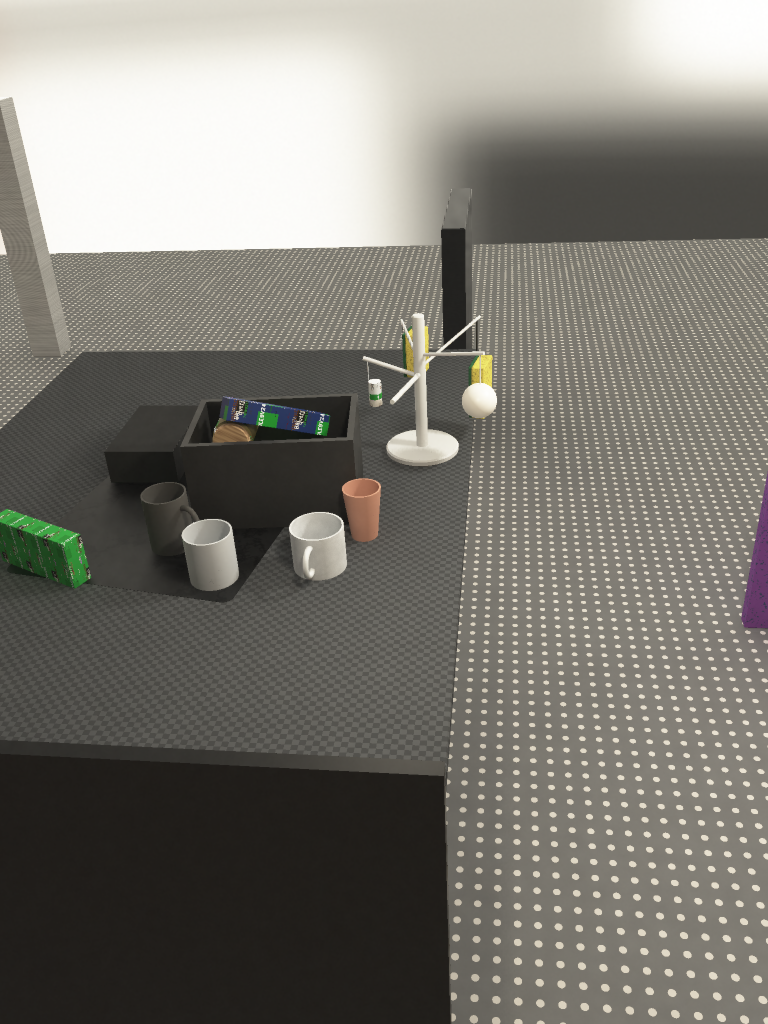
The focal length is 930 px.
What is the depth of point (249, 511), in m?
1.673
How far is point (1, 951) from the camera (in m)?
1.197
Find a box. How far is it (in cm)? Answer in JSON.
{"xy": [43, 549], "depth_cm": 154.7}
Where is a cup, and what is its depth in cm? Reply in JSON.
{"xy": [362, 508], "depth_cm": 158.9}
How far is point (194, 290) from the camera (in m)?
5.371
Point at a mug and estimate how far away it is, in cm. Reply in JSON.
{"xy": [319, 552], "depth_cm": 151.0}
